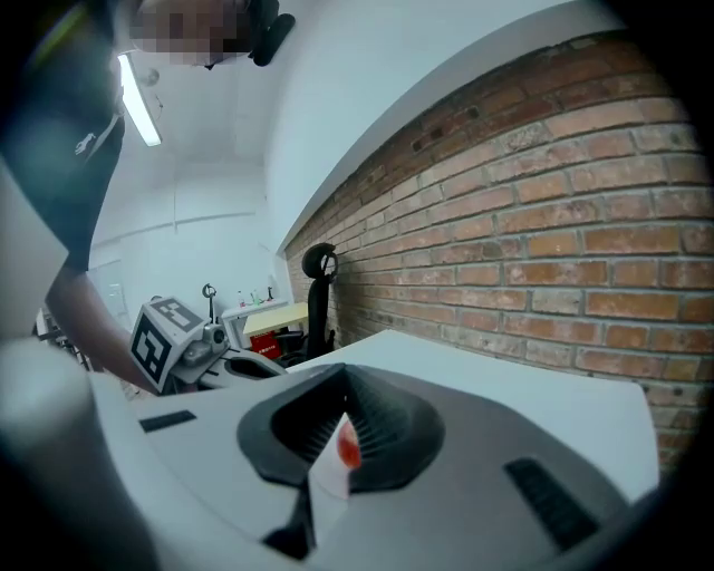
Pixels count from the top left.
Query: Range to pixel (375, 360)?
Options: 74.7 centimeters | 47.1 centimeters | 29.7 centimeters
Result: 47.1 centimeters
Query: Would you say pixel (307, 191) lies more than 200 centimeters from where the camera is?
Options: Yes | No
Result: No
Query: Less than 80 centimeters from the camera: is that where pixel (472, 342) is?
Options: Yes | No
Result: Yes
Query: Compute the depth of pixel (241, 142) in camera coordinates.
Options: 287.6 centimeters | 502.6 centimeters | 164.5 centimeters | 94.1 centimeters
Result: 164.5 centimeters
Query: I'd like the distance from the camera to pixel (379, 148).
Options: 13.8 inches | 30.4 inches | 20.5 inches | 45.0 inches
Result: 20.5 inches
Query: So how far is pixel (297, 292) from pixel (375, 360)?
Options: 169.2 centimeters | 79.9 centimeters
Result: 169.2 centimeters
